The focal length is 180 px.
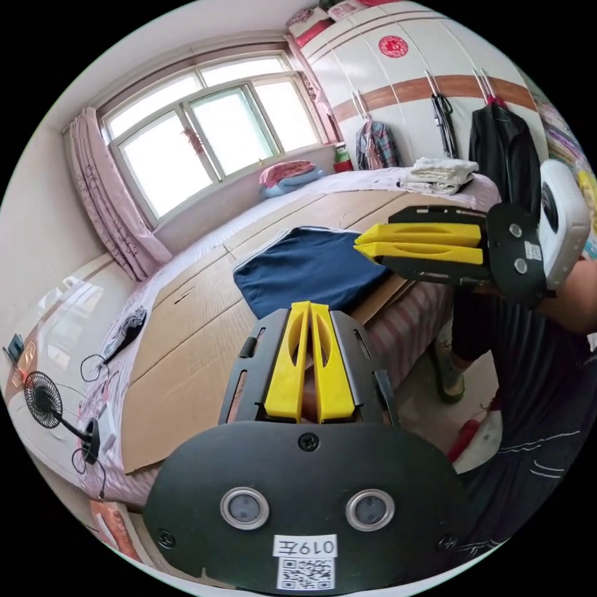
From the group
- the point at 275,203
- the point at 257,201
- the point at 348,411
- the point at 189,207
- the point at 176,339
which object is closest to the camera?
the point at 348,411

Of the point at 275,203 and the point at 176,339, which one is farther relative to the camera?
the point at 275,203

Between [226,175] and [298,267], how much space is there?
2590mm

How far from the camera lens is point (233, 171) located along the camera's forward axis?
6.938ft

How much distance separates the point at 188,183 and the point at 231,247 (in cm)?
200.7

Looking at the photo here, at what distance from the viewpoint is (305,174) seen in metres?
1.799

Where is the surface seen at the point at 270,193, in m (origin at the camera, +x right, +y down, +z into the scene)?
(-0.343, -1.249, 1.906)

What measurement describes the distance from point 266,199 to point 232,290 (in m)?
2.045

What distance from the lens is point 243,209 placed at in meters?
2.182

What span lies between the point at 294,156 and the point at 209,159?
121.2 cm

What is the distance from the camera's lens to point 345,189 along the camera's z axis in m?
0.983

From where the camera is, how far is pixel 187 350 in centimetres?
37.5

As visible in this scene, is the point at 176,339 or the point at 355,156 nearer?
the point at 176,339

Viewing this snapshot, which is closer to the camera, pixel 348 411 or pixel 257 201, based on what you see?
pixel 348 411

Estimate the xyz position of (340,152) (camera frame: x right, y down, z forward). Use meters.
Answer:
(0.658, -2.379, 2.286)

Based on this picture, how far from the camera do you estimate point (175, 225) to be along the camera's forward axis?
6.003 feet

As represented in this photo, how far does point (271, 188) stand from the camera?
5.958 feet

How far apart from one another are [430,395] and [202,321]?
94.5cm

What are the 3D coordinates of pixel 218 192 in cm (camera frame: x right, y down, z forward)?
(-103.3, -137.3, 194.5)

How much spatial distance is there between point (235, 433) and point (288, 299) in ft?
0.962

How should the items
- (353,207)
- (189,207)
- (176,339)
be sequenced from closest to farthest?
(176,339) < (353,207) < (189,207)

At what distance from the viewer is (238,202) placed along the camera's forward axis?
6.940ft

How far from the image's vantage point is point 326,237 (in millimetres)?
448
